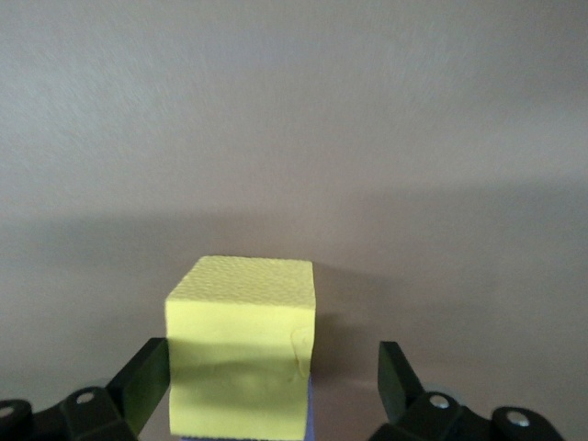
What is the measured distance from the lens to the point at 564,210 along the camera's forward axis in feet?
0.596

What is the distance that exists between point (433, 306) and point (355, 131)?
4.07 inches

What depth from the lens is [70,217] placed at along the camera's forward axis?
0.193 meters

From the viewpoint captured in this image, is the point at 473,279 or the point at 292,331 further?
the point at 473,279

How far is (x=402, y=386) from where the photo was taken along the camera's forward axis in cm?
11.7

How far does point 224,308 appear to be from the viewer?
13.8 cm

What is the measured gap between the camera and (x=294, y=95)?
0.574 ft

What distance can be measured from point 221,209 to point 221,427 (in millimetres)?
102

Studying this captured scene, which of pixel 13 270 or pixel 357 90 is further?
pixel 13 270

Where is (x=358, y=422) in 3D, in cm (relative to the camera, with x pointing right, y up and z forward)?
(3.7, -11.8, 21.1)

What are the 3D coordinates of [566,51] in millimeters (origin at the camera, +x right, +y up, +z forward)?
(126, 81, 166)

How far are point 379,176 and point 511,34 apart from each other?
88 millimetres

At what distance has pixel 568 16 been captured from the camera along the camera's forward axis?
16.3 cm

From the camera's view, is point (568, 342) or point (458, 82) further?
point (568, 342)

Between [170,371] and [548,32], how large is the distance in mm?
227

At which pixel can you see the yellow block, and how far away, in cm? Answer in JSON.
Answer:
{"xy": [243, 354], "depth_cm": 14.1}

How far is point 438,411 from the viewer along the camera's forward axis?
0.329 ft

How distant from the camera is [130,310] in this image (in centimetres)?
20.4
